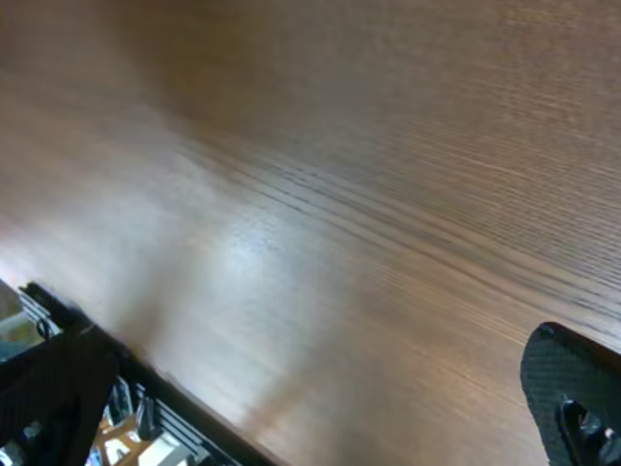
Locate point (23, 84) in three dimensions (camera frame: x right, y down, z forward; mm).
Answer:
(-323, -167, 498)

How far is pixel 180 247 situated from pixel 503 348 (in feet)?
0.98

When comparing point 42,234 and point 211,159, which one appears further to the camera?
point 42,234

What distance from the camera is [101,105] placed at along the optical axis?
1.382 ft

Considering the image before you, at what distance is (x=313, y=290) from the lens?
1.116ft

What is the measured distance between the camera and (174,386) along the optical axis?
0.56 metres

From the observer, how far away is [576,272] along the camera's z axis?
22.1 cm

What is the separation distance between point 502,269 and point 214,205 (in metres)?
0.23

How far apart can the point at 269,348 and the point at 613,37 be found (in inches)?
13.08

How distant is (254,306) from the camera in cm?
39.3

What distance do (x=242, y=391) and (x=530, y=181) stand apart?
35.9 centimetres

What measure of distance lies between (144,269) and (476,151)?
0.38m

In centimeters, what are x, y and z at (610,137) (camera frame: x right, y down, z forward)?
(13.3, -4.2, 19.2)

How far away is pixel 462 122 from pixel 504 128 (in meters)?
0.02

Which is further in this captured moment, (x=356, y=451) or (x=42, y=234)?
(x=42, y=234)

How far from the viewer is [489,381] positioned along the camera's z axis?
0.902 ft

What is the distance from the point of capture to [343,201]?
0.960 feet

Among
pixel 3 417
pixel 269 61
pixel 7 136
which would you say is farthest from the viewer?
pixel 7 136

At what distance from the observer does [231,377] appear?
0.46 meters

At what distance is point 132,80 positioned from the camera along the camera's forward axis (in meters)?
0.38

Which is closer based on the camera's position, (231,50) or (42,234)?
(231,50)

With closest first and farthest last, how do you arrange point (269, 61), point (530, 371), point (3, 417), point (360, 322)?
point (3, 417), point (530, 371), point (269, 61), point (360, 322)

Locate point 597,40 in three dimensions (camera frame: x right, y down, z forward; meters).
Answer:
(0.121, -0.081, 0.183)
